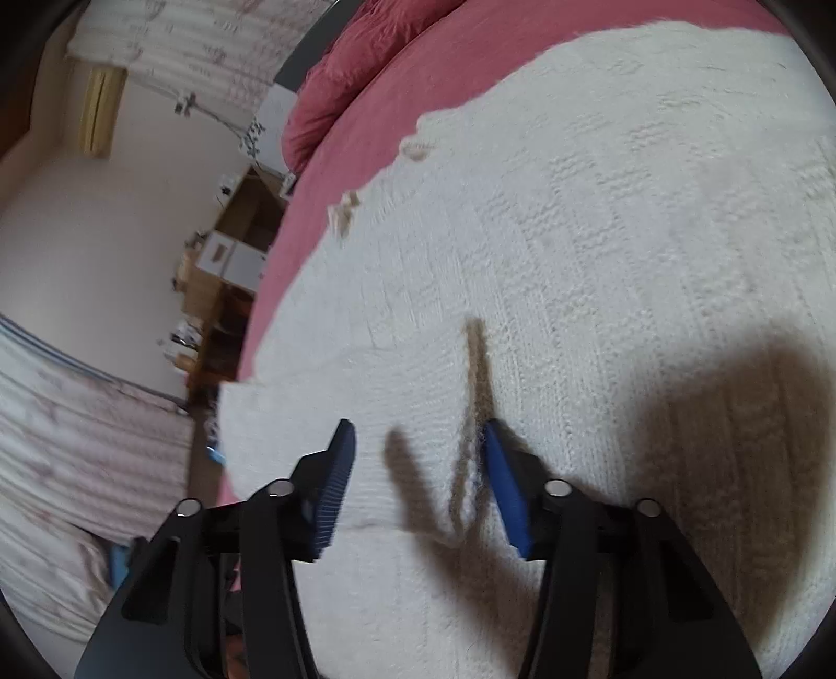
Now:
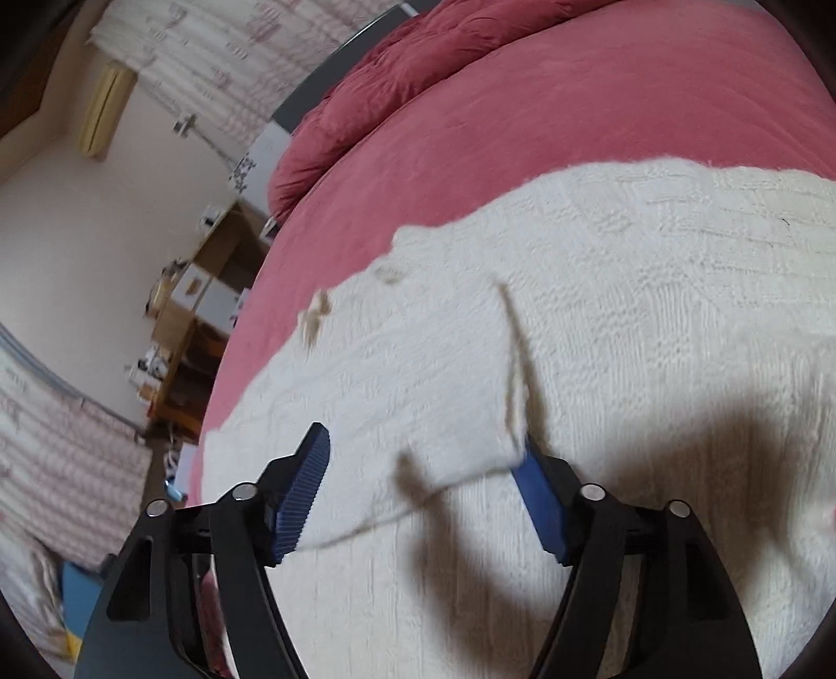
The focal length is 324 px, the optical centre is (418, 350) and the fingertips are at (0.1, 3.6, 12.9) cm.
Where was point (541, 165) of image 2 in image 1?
[551, 42]
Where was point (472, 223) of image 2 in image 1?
[492, 94]
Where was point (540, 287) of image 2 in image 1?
[567, 119]
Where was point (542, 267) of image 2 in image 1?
[566, 105]
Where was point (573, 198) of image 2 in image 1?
[584, 57]
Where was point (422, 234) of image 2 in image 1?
[445, 114]
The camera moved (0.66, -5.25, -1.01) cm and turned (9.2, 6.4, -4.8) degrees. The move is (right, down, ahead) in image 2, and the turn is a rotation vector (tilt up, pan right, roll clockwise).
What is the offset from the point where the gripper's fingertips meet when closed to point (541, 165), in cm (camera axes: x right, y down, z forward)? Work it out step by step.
Match in image 1: (551, 42)
Lens distortion: too large to triangulate
Depth by eye ≈ 20.9 cm
Right of the camera ≈ 9.5 cm
Down from the camera ≈ -14.4 cm
Offset = (right, down, depth) - fingertips = (9.5, -14.4, 20.9) - (0.1, 3.6, 12.9) = (9.4, -18.0, 8.0) cm
Between the fingers? no
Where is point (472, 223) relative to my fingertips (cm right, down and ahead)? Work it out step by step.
Match in image 1: (492, 94)
Lens distortion: too large to triangulate
Depth by eye ≈ 19.4 cm
Right of the camera ≈ 3.4 cm
Down from the camera ≈ -8.2 cm
Offset = (right, down, depth) - fingertips = (3.4, -8.2, 19.4) - (0.1, 3.6, 12.9) = (3.3, -11.8, 6.5) cm
Between the fingers? no
